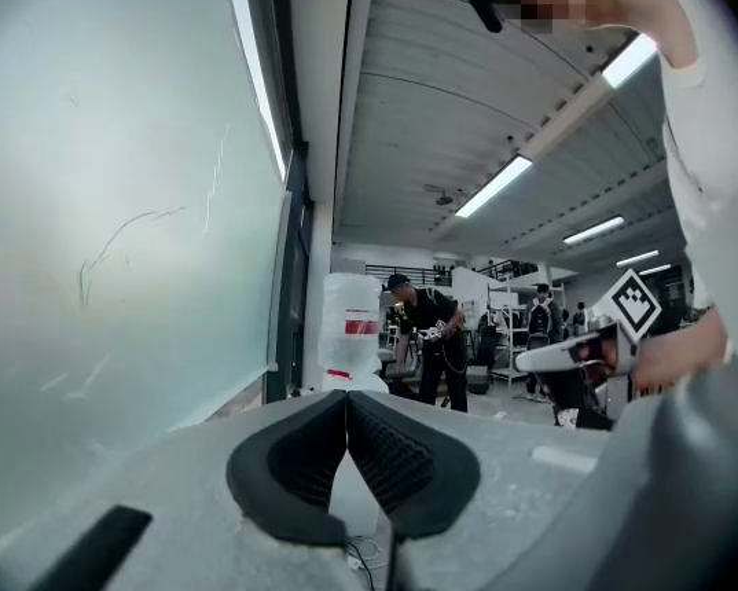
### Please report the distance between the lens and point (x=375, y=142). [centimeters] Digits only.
187

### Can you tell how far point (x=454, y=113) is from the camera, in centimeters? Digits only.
145

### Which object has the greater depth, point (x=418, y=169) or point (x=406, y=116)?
point (x=418, y=169)

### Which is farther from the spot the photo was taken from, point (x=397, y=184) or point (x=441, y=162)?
point (x=397, y=184)

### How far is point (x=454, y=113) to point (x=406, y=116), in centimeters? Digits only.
44

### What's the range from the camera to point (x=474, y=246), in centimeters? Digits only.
446

